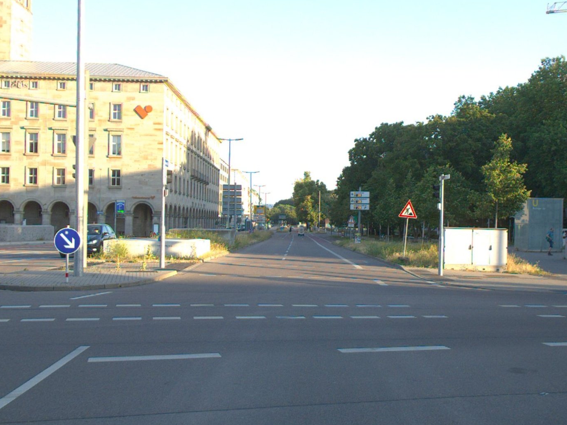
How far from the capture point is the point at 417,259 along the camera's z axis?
30952 millimetres

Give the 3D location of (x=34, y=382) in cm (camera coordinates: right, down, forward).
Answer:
(-256, 167, 696)

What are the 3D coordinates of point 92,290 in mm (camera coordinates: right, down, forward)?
(-4500, 1765, 15967)

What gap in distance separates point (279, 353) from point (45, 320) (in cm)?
508

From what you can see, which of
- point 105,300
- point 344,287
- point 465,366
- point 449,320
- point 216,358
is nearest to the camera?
point 465,366

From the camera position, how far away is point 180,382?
7.04 meters

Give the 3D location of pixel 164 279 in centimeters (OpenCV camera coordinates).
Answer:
(-335, 182, 1898)

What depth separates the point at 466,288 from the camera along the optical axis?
67.8ft

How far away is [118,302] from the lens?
14340 mm

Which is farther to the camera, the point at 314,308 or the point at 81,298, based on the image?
the point at 81,298

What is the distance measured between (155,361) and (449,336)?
448 centimetres

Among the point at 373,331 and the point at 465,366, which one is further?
the point at 373,331

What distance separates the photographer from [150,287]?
58.4 feet

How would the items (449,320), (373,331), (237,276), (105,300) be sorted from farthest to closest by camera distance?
(237,276) > (105,300) > (449,320) > (373,331)

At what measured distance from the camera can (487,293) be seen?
18641mm

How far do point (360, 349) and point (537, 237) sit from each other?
4798 centimetres

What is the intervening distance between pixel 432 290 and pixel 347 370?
12.3 m

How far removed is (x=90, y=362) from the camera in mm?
8054

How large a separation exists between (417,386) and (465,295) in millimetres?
11467

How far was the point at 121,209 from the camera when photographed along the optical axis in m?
77.5

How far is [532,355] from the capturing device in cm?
846

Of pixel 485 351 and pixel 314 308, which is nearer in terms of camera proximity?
pixel 485 351

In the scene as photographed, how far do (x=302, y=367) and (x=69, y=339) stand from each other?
3874 mm
